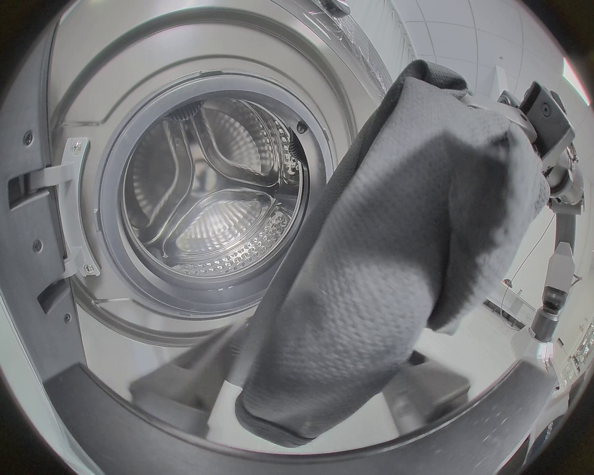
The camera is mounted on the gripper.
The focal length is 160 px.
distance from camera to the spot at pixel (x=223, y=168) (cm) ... 39.1
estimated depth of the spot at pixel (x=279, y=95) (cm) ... 14.1
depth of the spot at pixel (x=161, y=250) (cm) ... 37.2
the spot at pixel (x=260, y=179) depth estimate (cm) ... 50.4
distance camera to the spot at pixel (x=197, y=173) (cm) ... 35.2
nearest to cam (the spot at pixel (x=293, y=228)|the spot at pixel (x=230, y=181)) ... spot at pixel (x=293, y=228)
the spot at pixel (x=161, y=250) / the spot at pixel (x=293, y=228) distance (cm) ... 38.1
